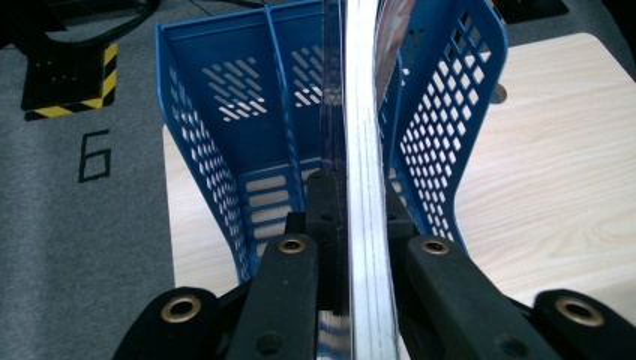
Q: Given 2 inches, is the magazine located at (368,150) nearer the camera than that? (yes/no)
A: no
Q: Could you estimate how far the surface at (141,204) is from the camera? Round it. Answer in a sentence.
A: The surface at (141,204) sits 44 inches from the camera.
Q: How far back from the surface at (32,308) is the surface at (137,96) along the optical axis? Round it. Answer in a sentence.
A: How much farther the surface at (137,96) is than the surface at (32,308) from the camera: 12 inches.
Q: How far does the surface at (137,96) sit from the rack located at (225,141)? Round it. Answer in a sentence.
A: A string stretched from the rack located at (225,141) to the surface at (137,96) would measure 44 inches.
Q: distance the magazine located at (368,150) and the surface at (32,308)
Round it. Answer in a sentence.
A: A string stretched from the magazine located at (368,150) to the surface at (32,308) would measure 52 inches.
